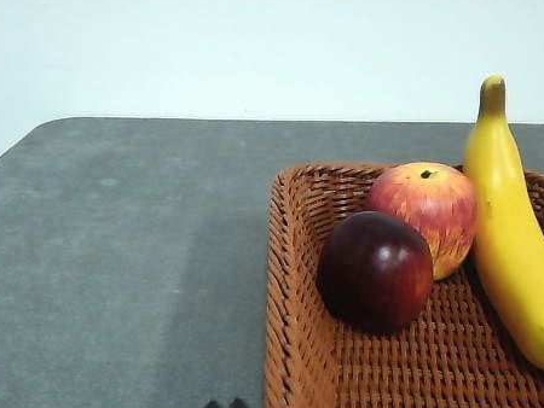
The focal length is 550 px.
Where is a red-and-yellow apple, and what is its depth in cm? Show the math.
Position in the image: (426, 211)
Endpoints: (394, 167), (470, 248)
Size in pixels = √((470 - 394)² + (248 - 167)²) = 111 px
Real size ≈ 6.9 cm
Depth = focal length · real size / size in pixels = 550 · 6.9 / 111 = 34.2 cm
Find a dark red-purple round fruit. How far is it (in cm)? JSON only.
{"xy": [375, 269], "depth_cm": 29.0}
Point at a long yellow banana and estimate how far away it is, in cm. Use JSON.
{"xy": [520, 248], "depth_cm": 31.9}
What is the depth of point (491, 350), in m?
0.305
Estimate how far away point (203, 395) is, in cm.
28.5
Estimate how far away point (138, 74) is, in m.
0.669
